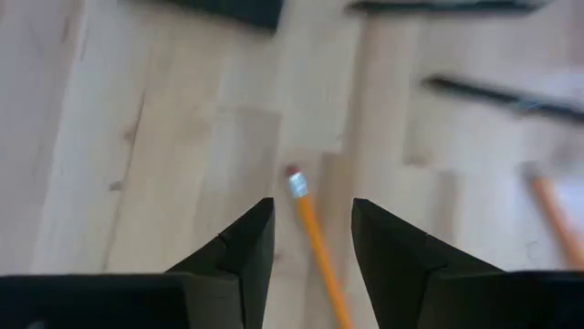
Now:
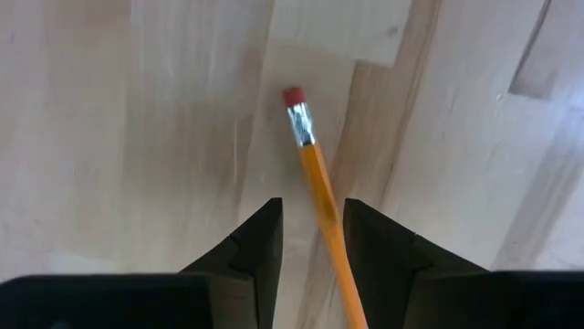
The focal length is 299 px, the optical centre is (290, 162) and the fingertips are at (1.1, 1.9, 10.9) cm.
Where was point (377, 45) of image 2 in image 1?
[331, 144]
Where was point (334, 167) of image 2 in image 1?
[317, 211]
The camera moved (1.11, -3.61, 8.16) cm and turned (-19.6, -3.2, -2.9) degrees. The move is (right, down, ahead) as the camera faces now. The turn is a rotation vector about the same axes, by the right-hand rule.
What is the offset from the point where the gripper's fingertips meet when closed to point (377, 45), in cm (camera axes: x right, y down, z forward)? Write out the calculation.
In image 1: (331, 144)
Lens distortion: small
With the camera's turn undone = (331, 144) rotated by (19.6, 3.2, 2.9) degrees = (356, 37)
Shift in x = 356 - 377 = -21 px
Pixels from centre = 356 - 290 = 66 px
Depth = (focal length * move right - pixels from centre * move ahead) / shift = (299 * 1.11 - 66 * 8.16) / (-21) = (331.89 - 538.56) / (-21) = -206.67 / (-21) = 9.8 cm
Right of the camera = (x - centre x) * depth / focal length = (377 - 290) * 9.8 / 299 = 2.9 cm
Down from the camera = (y - centre y) * depth / focal length = (45 - 162) * 9.8 / 299 = -3.8 cm
From the fingertips = (right, down, depth) - fingertips = (2.9, -3.8, 9.8) - (1.1, 1.9, 10.9) = (1.8, -5.7, -1.1) cm
Would the fingertips close on that exact spot? no
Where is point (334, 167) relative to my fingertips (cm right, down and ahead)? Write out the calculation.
In image 1: (317, 211)
Lens distortion: small
With the camera's turn undone = (317, 211) rotated by (19.6, 3.2, 2.9) degrees = (334, 109)
Shift in y = 109 - 167 = -58 px
Pixels from centre = 109 - 162 = -53 px
Depth = (focal length * move down - pixels from centre * move ahead) / shift = (299 * (-3.61) - (-53) * 8.16) / (-58) = (-1079.39 - (-432.48)) / (-58) = -646.91 / (-58) = 11.2 cm
Right of the camera = (x - centre x) * depth / focal length = (334 - 290) * 11.2 / 299 = 1.6 cm
Down from the camera = (y - centre y) * depth / focal length = (167 - 162) * 11.2 / 299 = 0.2 cm
From the fingertips = (right, down, depth) - fingertips = (1.6, 0.2, 11.2) - (1.1, 1.9, 10.9) = (0.5, -1.7, 0.3) cm
Would the fingertips close on that exact spot? maybe
